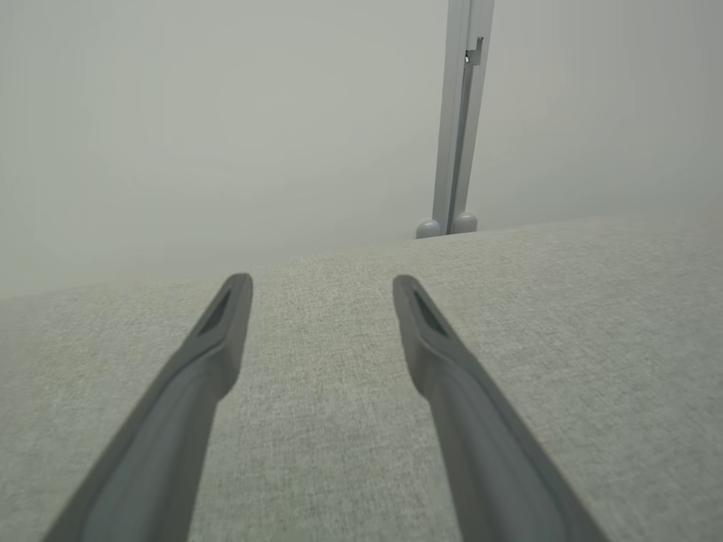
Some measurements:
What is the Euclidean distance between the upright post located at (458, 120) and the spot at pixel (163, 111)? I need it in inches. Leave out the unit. 16.2
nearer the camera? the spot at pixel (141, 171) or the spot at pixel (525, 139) spot at pixel (141, 171)
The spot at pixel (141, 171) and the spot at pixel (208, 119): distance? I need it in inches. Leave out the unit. 4.8
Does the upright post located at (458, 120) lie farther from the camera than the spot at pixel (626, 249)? Yes.
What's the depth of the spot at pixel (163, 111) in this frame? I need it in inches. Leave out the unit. 17.9
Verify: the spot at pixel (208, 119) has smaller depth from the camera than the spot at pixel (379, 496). No.
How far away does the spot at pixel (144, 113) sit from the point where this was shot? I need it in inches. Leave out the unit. 17.7
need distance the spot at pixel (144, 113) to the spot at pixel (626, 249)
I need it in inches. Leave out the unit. 21.2
